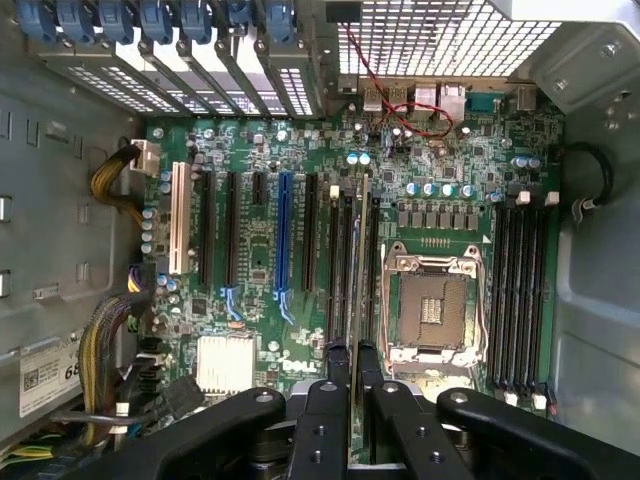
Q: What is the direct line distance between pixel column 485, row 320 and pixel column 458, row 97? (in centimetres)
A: It's about 16.4 cm.
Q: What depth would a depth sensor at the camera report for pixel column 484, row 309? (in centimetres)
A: I'd estimate 29.7 cm.
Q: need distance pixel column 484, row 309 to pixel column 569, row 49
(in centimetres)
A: Roughly 17.8 cm in a straight line.
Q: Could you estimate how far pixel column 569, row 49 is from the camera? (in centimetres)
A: It's about 20.4 cm away.
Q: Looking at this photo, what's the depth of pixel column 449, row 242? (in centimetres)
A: Looks like 29.9 cm.
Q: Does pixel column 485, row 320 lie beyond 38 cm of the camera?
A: No.
